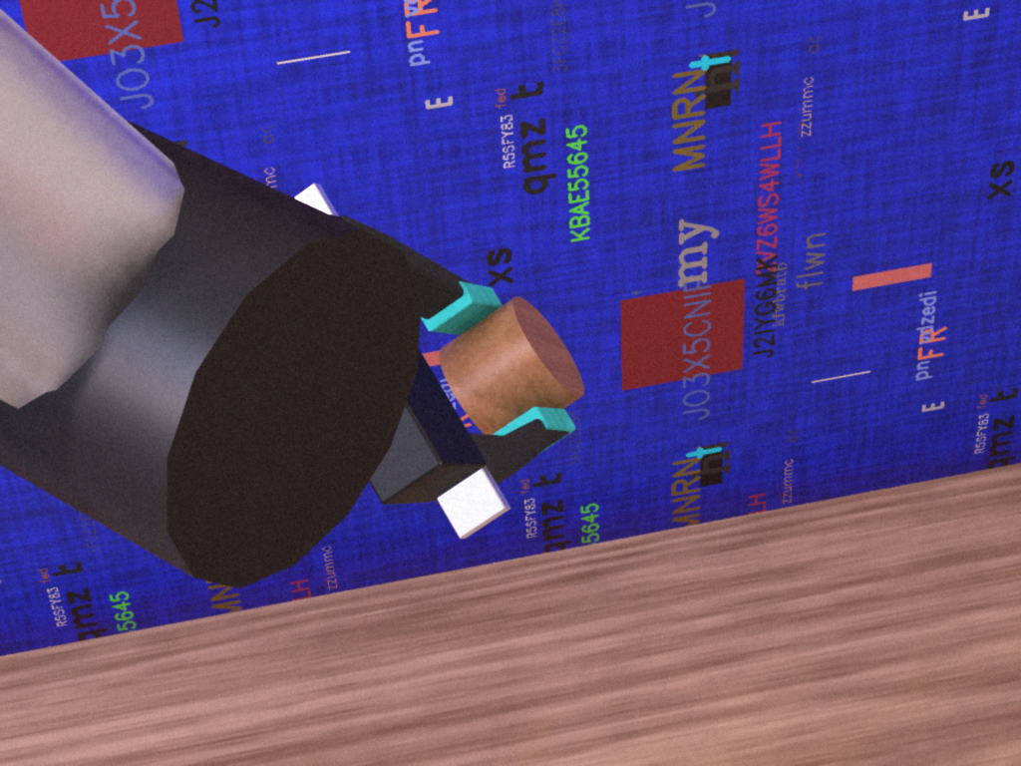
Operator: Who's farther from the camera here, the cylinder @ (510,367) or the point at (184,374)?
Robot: the cylinder @ (510,367)
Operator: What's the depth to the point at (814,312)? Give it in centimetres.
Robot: 120.4 cm
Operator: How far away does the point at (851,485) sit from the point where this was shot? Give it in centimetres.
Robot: 130.2 cm
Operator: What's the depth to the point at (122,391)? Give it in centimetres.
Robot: 56.3 cm
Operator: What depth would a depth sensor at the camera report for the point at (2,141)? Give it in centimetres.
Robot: 52.8 cm
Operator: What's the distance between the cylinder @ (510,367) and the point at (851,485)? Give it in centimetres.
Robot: 46.9 cm
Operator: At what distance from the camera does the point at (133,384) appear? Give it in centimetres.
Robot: 56.1 cm
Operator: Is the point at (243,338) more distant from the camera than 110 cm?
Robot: no
